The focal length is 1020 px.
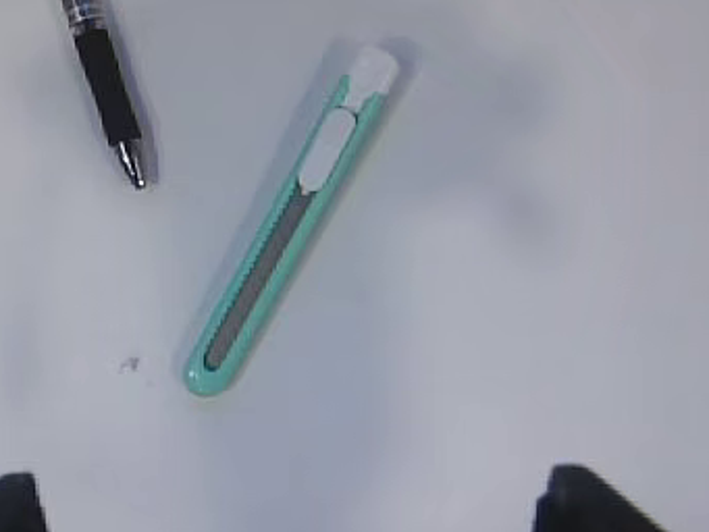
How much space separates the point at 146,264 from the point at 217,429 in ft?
0.201

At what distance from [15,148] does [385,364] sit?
148 millimetres

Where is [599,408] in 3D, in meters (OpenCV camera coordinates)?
(0.079, 0.046, 0.334)

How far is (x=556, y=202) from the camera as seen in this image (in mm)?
334

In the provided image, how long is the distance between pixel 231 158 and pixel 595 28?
12.5 centimetres

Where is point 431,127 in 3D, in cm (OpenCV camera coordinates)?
(2.5, -4.5, 33.7)

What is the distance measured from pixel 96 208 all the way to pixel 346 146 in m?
0.090

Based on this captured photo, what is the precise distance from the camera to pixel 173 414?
346 mm

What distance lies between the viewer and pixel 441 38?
0.337 meters

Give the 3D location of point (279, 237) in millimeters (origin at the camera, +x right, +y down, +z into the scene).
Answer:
(-25, -9, 333)

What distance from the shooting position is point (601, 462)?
334mm

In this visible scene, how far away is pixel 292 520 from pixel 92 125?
0.151 meters

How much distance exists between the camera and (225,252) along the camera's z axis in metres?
0.343

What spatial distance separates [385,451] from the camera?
340mm

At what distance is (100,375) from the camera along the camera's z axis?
34.8cm

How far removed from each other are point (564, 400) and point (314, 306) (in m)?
0.087

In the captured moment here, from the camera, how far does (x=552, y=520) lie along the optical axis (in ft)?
0.361

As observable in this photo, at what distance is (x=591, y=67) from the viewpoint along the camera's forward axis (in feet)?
1.093
